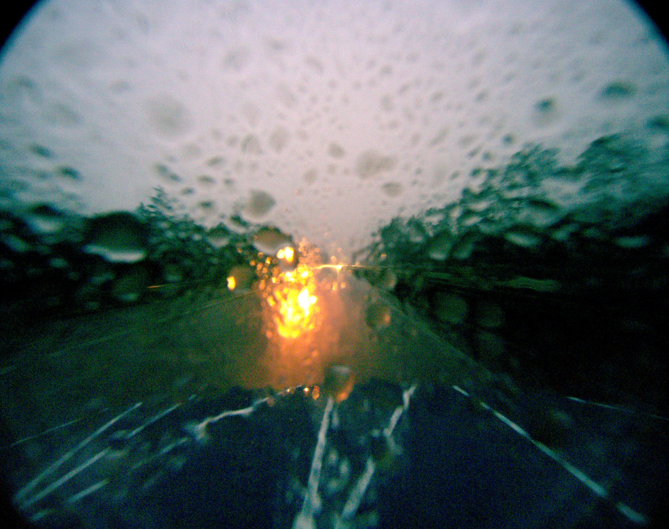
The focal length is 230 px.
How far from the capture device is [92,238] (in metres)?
21.5

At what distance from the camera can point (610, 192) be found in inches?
1368

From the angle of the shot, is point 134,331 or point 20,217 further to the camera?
point 20,217

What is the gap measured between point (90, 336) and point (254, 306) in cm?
483

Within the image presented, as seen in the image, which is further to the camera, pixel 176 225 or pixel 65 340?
pixel 176 225

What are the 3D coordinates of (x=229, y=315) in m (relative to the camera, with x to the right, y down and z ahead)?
(-3.76, 1.70, 8.30)

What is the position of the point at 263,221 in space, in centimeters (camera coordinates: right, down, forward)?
(-1690, -1057, 5494)

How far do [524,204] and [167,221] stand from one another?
8581 cm

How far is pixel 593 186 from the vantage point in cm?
3432

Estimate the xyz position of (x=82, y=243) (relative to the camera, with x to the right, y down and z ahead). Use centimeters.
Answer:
(-2185, -204, 2029)

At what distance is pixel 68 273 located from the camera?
65.2 feet

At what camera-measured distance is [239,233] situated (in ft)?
174

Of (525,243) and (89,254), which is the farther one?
(525,243)

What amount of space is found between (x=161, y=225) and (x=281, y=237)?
40.7 m

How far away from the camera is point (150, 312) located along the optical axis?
9316 millimetres

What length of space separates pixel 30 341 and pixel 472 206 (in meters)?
67.9

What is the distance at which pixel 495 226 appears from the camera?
43507mm

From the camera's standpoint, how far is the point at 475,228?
57.5m

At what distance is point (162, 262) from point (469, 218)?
60.8 m

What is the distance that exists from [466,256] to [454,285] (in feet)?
174

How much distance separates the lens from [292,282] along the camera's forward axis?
1935cm

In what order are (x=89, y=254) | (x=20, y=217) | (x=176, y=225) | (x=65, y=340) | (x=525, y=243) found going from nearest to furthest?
1. (x=65, y=340)
2. (x=89, y=254)
3. (x=20, y=217)
4. (x=525, y=243)
5. (x=176, y=225)

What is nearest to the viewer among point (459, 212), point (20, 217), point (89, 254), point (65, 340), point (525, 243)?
point (65, 340)
